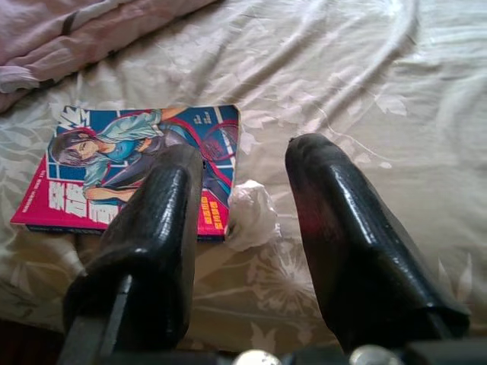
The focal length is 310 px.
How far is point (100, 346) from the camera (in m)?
0.056
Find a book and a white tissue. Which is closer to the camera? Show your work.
Book: at (99, 157), depth ~ 31.5 cm
White tissue: at (253, 220), depth ~ 26.9 cm
Depths: 26.9 < 31.5
Answer: white tissue
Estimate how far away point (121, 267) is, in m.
0.063
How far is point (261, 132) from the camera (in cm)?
33.5
